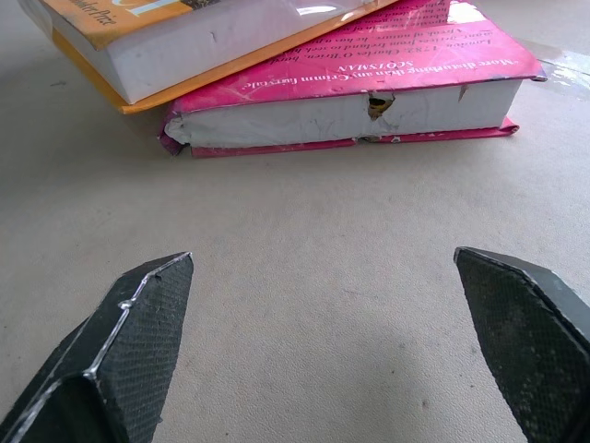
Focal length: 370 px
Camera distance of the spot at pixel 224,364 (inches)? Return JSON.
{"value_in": 4.1}
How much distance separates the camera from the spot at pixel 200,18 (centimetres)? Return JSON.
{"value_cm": 13.8}
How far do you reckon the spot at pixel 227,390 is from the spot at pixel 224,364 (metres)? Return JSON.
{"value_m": 0.008}
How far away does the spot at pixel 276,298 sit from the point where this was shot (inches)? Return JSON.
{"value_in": 4.7}
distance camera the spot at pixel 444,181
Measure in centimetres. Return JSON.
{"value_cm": 15.2}
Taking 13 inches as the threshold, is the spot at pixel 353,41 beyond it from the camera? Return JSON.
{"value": false}
